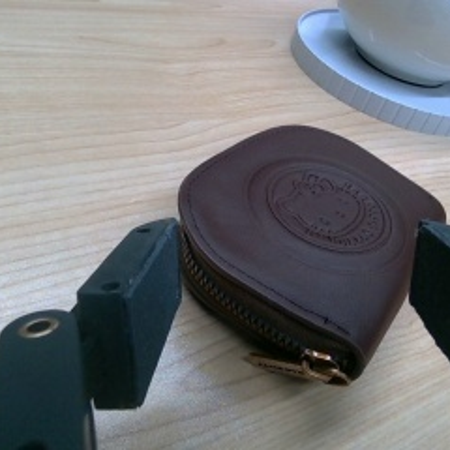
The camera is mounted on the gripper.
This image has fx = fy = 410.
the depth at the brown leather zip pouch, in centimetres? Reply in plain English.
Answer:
Judging by eye, the brown leather zip pouch is 14.7 centimeters from the camera.
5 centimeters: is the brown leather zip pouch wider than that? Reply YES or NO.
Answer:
YES
